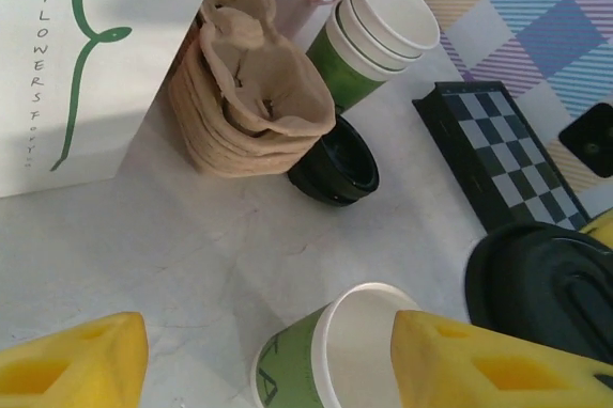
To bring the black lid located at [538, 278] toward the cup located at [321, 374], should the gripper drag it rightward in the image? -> no
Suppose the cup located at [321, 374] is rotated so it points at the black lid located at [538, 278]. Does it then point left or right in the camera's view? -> right
